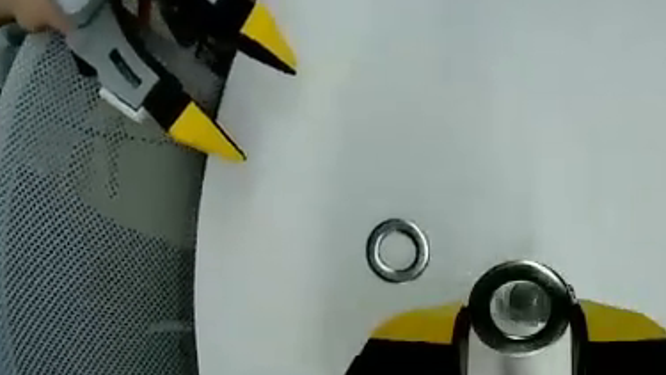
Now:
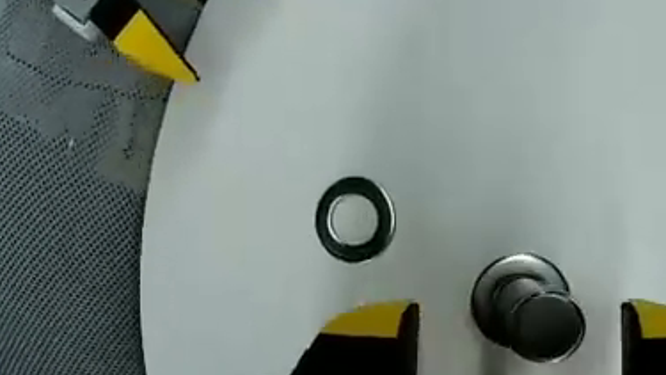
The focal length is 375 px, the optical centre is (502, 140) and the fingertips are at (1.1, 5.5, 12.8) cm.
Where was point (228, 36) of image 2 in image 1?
[260, 107]
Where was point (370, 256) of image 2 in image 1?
[412, 278]
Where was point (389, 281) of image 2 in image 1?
[428, 294]
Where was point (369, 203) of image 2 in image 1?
[408, 238]
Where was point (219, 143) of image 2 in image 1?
[267, 201]
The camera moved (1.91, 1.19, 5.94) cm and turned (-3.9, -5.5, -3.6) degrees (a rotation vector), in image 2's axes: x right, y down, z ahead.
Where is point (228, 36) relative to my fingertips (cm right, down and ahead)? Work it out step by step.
Same point in image 1: (260, 107)
Lens distortion: too large to triangulate
Depth by eye ~ 17.2 cm
Right of the camera ~ -16.2 cm
Down from the camera ~ -6.2 cm
Offset = (right, down, depth) - fingertips = (-16.2, -6.2, 17.2) - (1.1, 5.5, 12.8) = (-17.3, -11.7, 4.4) cm
If I closed now, would that point be between the fingertips? no
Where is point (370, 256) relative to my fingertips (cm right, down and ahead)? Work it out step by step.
Same point in image 1: (412, 278)
Lens distortion: significant, but it mostly cancels in the depth
Without the rotation = (412, 278) rotated by (3.9, 5.5, 3.6) degrees = (444, 243)
Shift in x = 444 - 370 = 74 px
Pixels from centre = 444 - 502 = -58 px
Depth = (focal length * move right - pixels from centre * move ahead) / shift = (375 * 1.91 - (-58) * 5.94) / 74 = (716.25 - (-344.52)) / 74 = 1060.77 / 74 = 14.3 cm
Right of the camera ~ -5.5 cm
Down from the camera ~ 4.8 cm
Offset = (right, down, depth) - fingertips = (-5.5, 4.8, 14.3) - (1.1, 5.5, 12.8) = (-6.6, -0.7, 1.5) cm
If I closed now, would that point be between the fingertips? no
